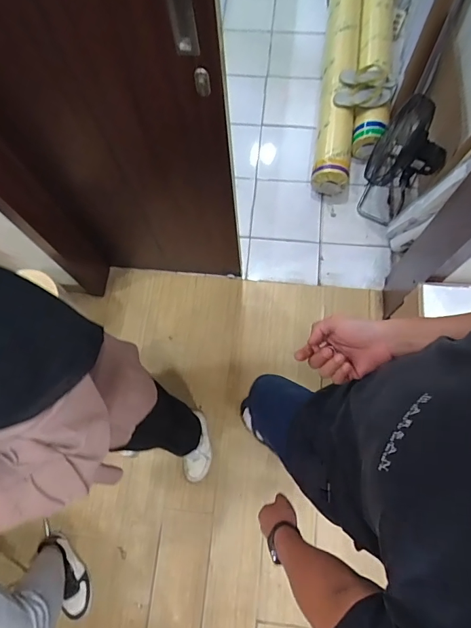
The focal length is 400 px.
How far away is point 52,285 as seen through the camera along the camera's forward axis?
1492 millimetres

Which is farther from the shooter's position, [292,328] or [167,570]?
[292,328]

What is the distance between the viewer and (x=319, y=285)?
1.696m

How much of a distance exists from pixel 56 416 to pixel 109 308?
50.12 inches

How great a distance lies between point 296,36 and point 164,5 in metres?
1.684

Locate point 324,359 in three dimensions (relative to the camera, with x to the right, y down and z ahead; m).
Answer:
(0.131, 0.066, 0.590)

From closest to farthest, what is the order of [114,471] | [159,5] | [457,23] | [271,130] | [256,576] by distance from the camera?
[159,5] < [114,471] < [256,576] < [457,23] < [271,130]

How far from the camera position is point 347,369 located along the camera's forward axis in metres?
0.588

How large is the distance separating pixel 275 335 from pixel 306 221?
53.4 centimetres

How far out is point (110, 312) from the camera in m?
1.669

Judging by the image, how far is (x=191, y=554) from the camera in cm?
141.8

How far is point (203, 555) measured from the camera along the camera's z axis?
1.418 m

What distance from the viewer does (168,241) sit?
4.877 ft

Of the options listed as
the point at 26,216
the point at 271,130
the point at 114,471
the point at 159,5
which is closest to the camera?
the point at 159,5

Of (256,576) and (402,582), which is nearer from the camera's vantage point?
(402,582)

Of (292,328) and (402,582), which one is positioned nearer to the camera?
(402,582)

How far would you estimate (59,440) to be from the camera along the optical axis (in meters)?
0.463

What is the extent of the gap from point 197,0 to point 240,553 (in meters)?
1.552

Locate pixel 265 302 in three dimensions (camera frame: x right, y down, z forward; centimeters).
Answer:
(12.7, -4.7, 168.9)

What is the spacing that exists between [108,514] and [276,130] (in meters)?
1.847

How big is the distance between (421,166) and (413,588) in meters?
1.635

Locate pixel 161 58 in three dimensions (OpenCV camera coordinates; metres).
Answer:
(-0.137, -0.470, 0.737)

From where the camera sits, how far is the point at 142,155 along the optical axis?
3.427ft
